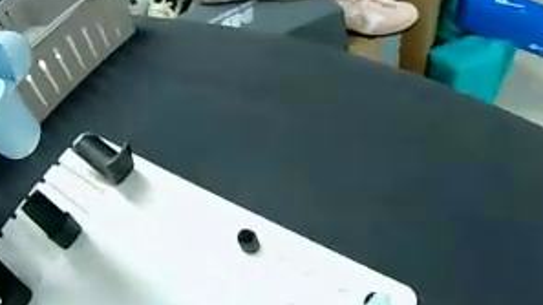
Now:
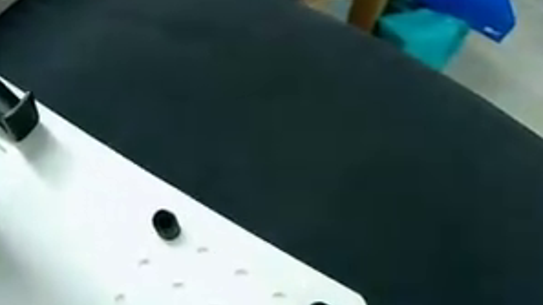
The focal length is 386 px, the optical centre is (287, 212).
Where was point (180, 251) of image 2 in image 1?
[260, 261]
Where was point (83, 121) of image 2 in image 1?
[171, 166]
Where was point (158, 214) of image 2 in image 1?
[241, 233]
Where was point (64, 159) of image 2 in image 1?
[158, 196]
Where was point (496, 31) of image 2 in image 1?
[541, 47]
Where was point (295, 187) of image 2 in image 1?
[352, 204]
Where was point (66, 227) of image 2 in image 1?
[164, 248]
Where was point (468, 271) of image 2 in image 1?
[506, 262]
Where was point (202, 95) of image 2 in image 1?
[269, 138]
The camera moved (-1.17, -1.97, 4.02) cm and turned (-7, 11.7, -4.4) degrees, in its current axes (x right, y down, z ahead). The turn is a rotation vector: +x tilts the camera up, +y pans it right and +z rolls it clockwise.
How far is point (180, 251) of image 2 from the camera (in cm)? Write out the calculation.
Same point in image 1: (260, 261)
Lens distortion: small
Without the rotation = (260, 261) rotated by (7, -11.7, 4.4) degrees = (177, 209)
Parallax in y = 209 − 251 = -42 px
Pixels from centre = 209 − 212 = -3 px
Depth = (focal length × move down − pixels from centre × move ahead) / parallax = (386 × (-1.97) − (-3) × 4.02) / (-42) = (-760.42 − (-12.06)) / (-42) = -748.36 / (-42) = 17.8 cm
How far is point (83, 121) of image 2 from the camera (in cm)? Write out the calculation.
Same point in image 1: (171, 166)
Lens distortion: too large to triangulate
Depth ≈ 20.9 cm
